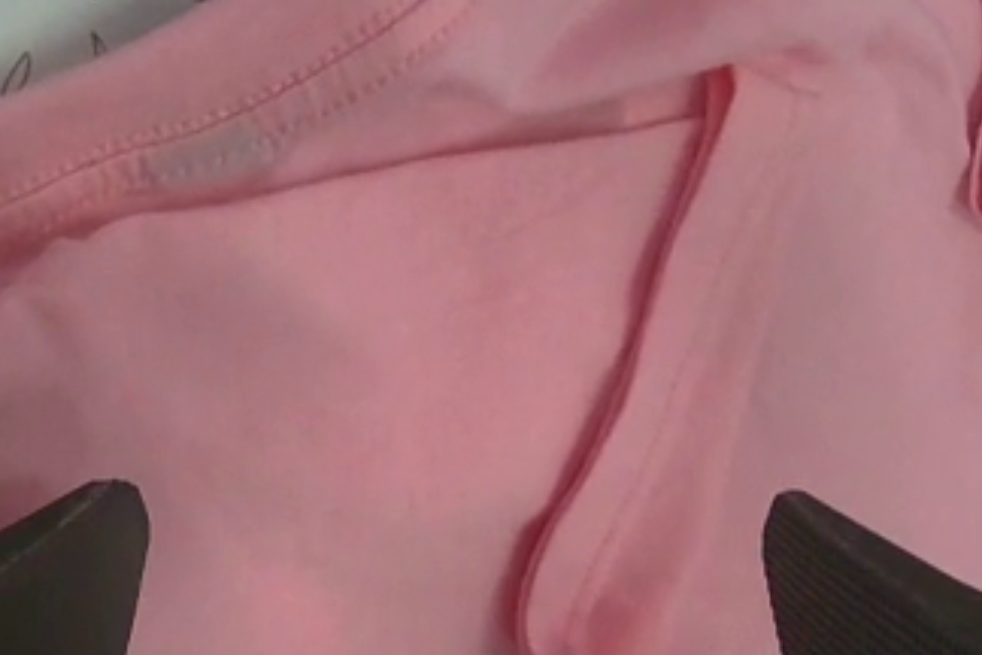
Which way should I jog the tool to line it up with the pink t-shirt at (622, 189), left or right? right
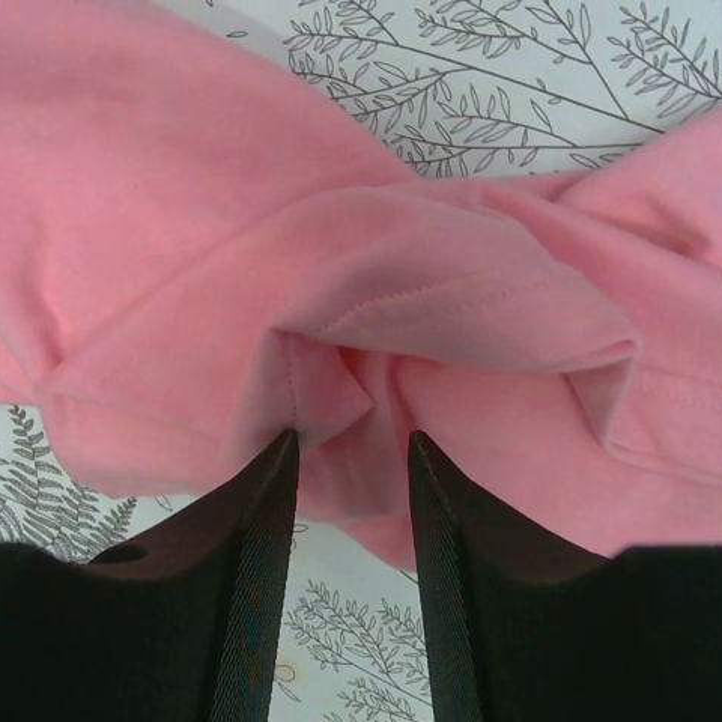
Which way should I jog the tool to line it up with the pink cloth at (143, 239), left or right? left
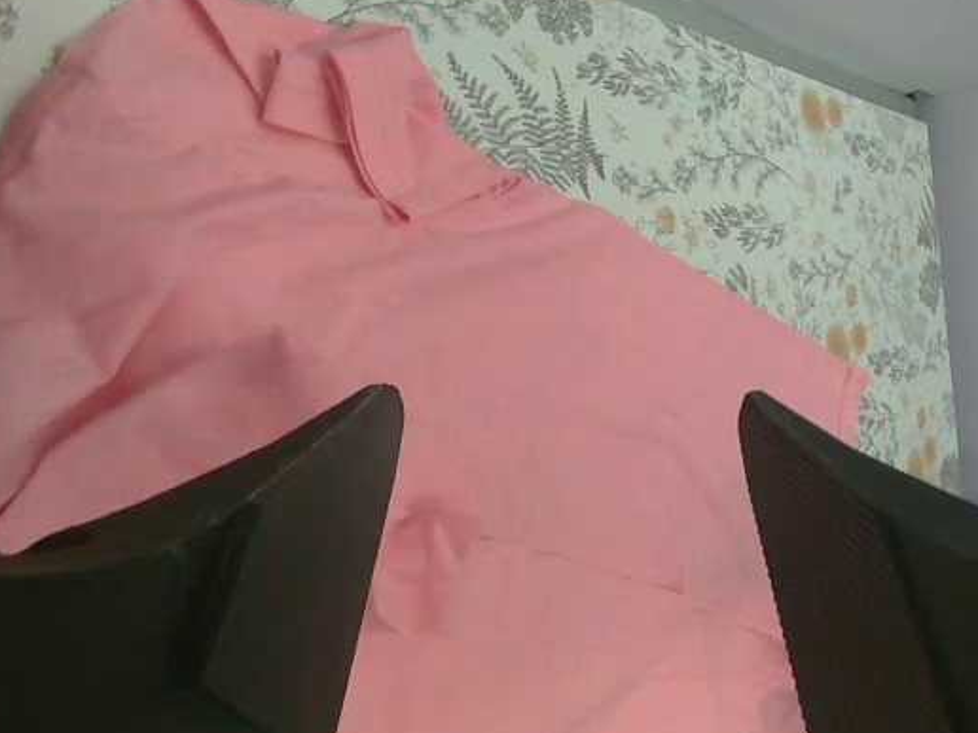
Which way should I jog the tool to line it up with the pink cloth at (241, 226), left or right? left
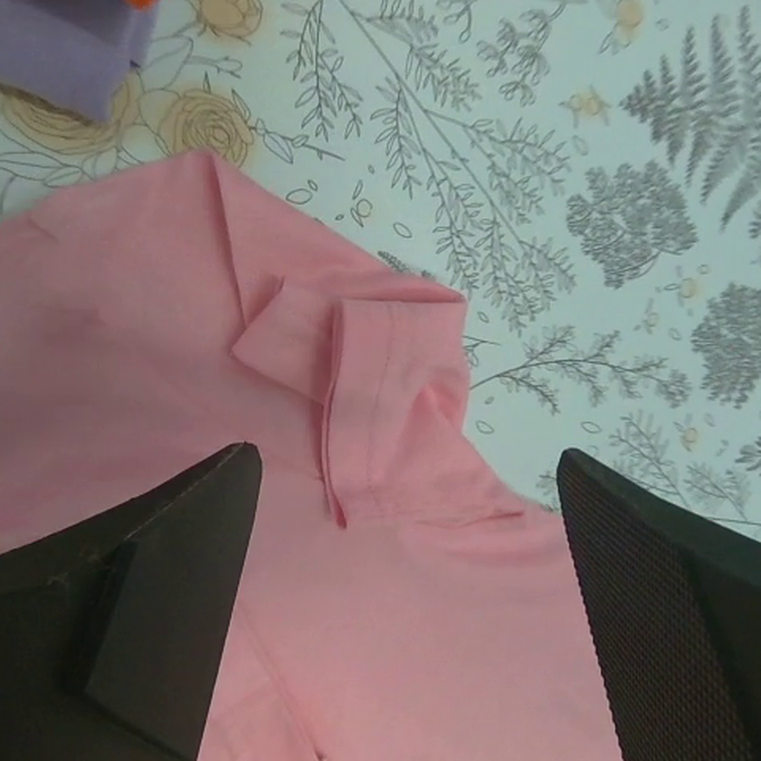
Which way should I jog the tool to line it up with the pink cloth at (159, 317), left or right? left
